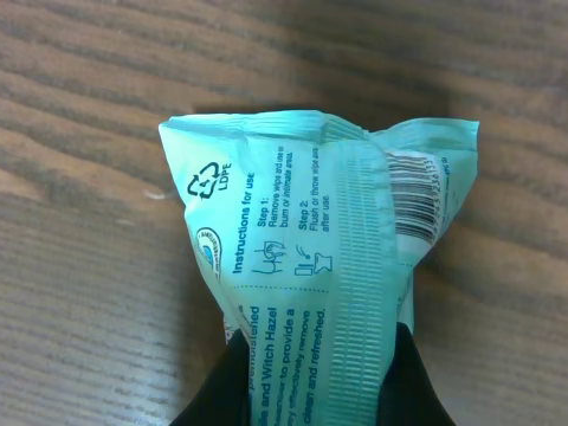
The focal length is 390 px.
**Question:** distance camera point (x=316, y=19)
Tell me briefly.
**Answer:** Maybe 5.1 in.

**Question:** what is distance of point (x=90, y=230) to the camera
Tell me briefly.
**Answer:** Roughly 4.8 in.

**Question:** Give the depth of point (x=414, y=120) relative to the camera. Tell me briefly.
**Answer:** Around 4.7 in.

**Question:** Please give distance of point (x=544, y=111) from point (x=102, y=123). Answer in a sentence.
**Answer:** They're about 5.7 in apart.

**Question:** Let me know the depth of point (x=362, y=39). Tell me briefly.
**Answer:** Estimated at 5.0 in.

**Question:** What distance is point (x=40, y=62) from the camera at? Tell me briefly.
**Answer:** About 5.0 in from the camera.

